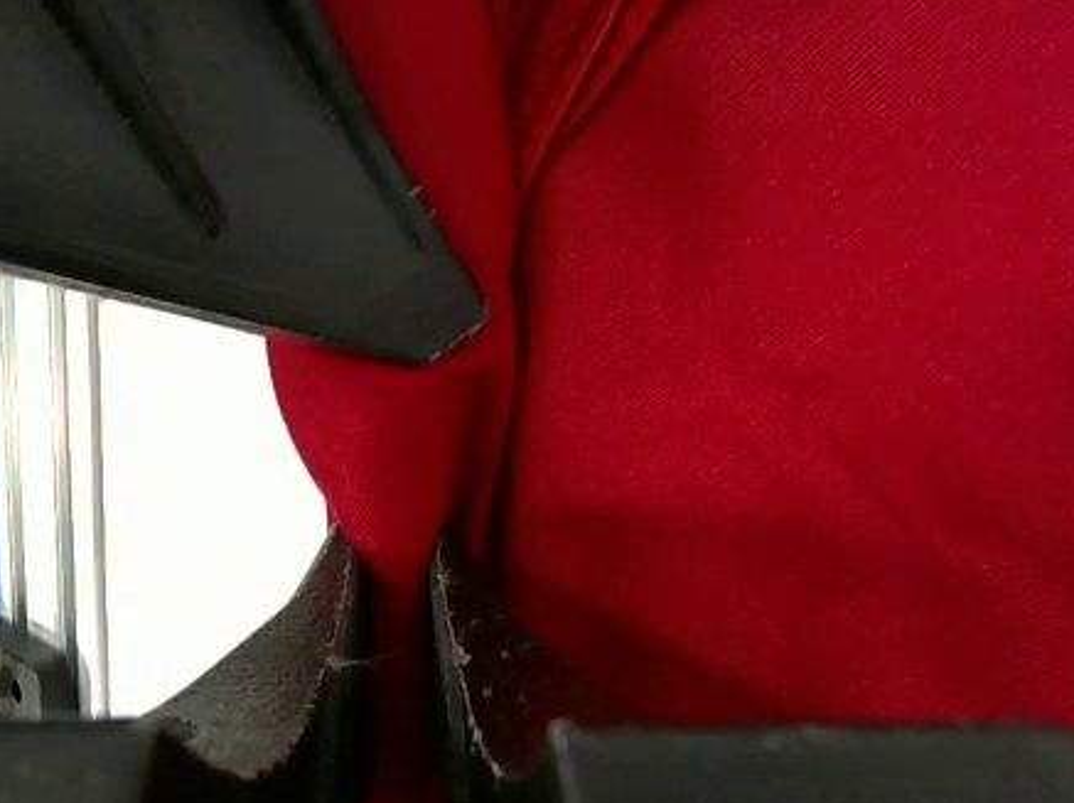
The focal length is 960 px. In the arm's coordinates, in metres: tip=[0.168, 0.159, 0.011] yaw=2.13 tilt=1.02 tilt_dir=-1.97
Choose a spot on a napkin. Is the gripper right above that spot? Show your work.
Napkin: pixel (856, 325)
Going straight down, the gripper lands at: (438, 550)
Offset right in the picture ≈ 0.064 m
Offset up in the picture ≈ 0.036 m
Picture right, in the arm's axes = (cos(yaw), sin(yaw)) = (cos(2.13), sin(2.13)) = (-0.531, 0.848)
Picture up, in the arm's axes = (-sin(yaw), cos(yaw)) = (-0.848, -0.531)
Move = offset right × picture right + offset up × picture up = 0.064 × (-0.531, 0.848) + 0.036 × (-0.848, -0.531) = (-0.065, 0.035) m
New position = tip + move = (0.168, 0.159) + (-0.065, 0.035) = (0.103, 0.194) m
Distance to move = √((-0.065)² + 0.035²) = 0.074 m
Lined up (within 0.02 m)? 0.074 ≥ 0.02, so no
